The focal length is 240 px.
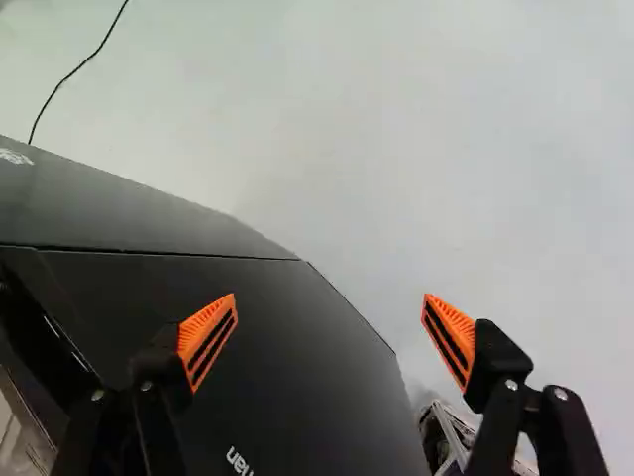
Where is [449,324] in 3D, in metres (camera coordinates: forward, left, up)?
(0.139, -0.073, -0.045)

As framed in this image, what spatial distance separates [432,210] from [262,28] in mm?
1083

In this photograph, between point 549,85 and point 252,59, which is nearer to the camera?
point 549,85

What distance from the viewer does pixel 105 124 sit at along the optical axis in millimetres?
1140

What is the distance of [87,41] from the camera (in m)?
1.206

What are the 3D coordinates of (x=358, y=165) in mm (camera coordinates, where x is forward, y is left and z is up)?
(903, -121, 322)

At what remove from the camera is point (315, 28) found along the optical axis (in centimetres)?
97.6

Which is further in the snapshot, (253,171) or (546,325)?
(253,171)

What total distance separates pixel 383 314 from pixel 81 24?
221.4 centimetres

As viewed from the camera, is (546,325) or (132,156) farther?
(132,156)

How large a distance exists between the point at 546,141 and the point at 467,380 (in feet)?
3.450

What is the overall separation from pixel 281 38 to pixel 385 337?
4.266 ft

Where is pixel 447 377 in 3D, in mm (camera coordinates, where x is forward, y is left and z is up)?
(803, -413, -437)

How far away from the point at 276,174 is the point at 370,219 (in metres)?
0.426

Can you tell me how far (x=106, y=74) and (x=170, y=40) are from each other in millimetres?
399

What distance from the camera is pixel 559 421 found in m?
0.087

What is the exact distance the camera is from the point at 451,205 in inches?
32.89

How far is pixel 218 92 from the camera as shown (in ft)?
3.409

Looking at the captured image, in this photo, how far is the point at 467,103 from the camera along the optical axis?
0.846m

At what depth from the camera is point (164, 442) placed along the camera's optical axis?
0.082m

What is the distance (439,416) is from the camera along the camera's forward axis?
651mm
